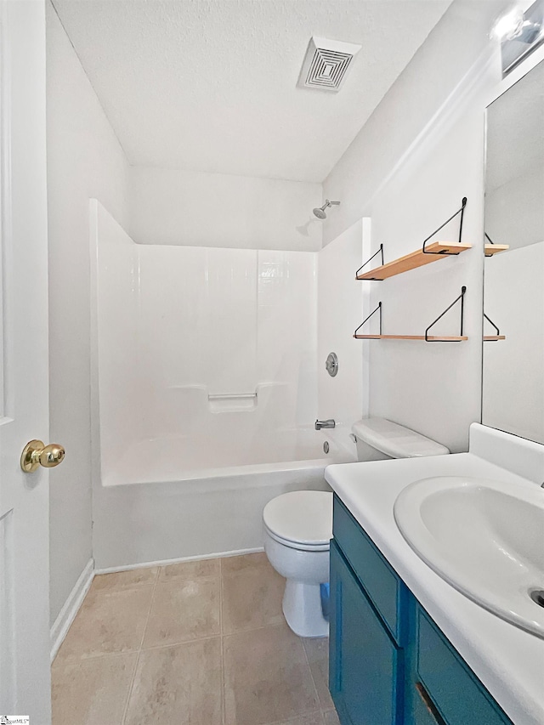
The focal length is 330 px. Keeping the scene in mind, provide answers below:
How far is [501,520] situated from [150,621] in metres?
1.43

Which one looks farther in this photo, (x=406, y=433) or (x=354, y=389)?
(x=354, y=389)

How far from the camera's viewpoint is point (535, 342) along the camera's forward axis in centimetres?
88

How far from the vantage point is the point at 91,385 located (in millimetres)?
1675

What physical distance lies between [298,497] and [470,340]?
1038 millimetres

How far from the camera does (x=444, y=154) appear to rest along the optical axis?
4.23 ft

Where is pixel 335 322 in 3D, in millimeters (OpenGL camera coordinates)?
(439, 277, -2299)

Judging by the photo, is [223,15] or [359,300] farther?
[359,300]

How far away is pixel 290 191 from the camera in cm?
269

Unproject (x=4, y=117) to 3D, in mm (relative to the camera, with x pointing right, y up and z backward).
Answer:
(-498, 456, -618)

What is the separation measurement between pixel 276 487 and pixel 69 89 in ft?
6.96

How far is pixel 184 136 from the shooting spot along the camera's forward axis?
209 centimetres

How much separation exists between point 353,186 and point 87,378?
195 cm

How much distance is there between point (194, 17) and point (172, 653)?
2469 millimetres

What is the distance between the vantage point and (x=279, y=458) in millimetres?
2578

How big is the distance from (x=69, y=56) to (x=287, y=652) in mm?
2605

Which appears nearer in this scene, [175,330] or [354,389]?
[354,389]

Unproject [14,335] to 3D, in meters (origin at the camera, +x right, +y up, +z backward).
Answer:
(-0.51, 0.05, -0.66)

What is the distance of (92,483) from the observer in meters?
1.68

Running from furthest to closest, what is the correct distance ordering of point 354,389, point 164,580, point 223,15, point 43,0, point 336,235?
point 336,235, point 354,389, point 164,580, point 223,15, point 43,0

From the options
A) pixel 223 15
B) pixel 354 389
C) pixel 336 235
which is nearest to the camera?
pixel 223 15

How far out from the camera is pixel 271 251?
8.54 feet

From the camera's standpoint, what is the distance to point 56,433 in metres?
1.31
